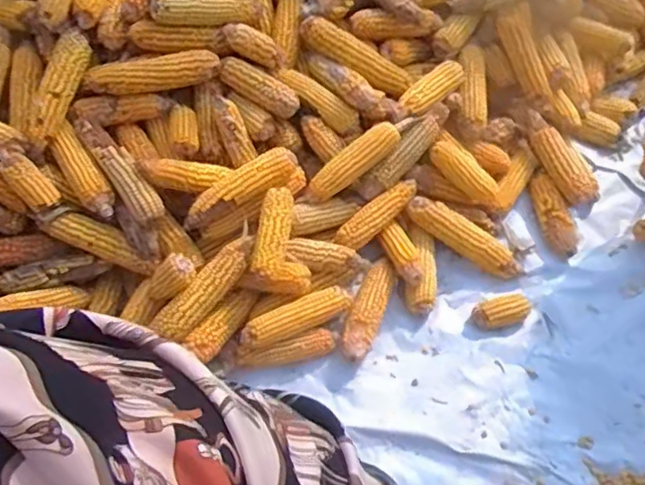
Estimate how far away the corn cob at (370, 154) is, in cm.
101.1
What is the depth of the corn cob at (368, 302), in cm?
100.1
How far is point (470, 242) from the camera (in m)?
1.018
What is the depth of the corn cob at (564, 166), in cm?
107.6
